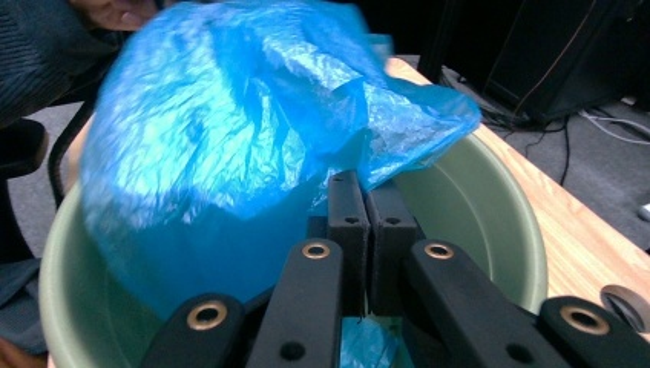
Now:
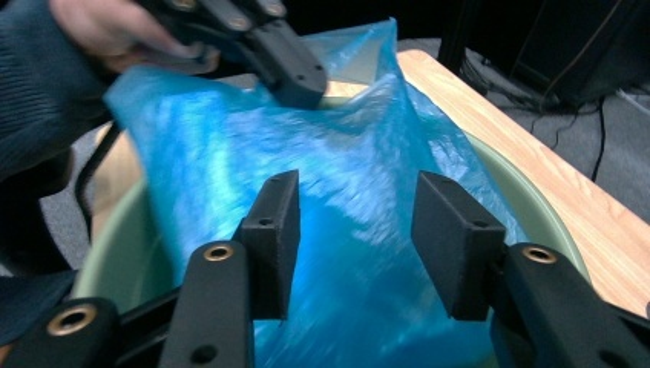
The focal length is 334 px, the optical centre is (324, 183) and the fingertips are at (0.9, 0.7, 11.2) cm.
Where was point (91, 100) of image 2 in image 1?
[78, 53]
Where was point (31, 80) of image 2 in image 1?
[15, 31]
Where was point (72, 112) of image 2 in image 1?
[57, 64]
